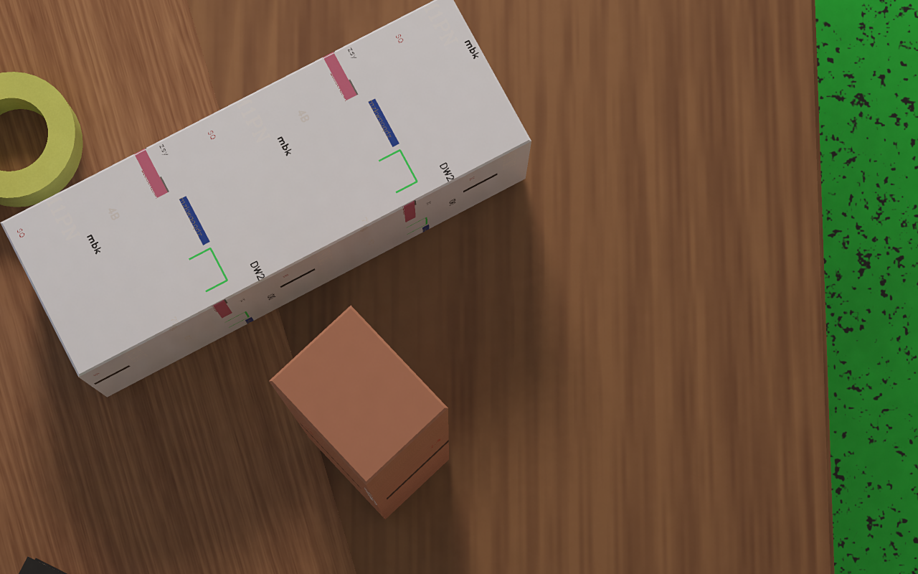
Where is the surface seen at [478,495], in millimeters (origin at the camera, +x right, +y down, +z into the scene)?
(8, 88, 882)

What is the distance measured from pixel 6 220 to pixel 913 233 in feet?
3.289

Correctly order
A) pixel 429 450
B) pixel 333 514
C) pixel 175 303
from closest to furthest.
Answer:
pixel 429 450, pixel 175 303, pixel 333 514

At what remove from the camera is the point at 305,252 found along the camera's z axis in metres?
0.827

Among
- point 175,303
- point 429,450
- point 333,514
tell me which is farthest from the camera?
point 333,514

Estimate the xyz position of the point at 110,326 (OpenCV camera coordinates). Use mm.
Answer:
(-136, 15, 822)

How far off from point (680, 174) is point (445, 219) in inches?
4.08

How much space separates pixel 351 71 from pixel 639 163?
142 millimetres

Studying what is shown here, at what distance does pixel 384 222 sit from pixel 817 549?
22.9 cm

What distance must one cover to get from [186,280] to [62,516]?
0.128m

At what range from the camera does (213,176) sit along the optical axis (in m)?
0.832

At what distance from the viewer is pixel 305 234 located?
2.718ft

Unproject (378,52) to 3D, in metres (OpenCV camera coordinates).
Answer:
(-0.032, -0.094, 0.841)

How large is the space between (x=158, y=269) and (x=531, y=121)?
0.601 ft

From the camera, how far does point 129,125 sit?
2.979 feet

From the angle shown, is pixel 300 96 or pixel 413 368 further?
pixel 413 368

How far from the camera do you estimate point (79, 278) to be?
0.825 metres

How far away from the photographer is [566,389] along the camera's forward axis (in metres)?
0.890

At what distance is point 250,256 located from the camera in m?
0.827

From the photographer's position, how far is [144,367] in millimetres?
869

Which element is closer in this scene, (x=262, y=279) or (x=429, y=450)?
(x=429, y=450)

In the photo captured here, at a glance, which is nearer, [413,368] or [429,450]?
[429,450]

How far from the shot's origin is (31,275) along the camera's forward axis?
0.825 m
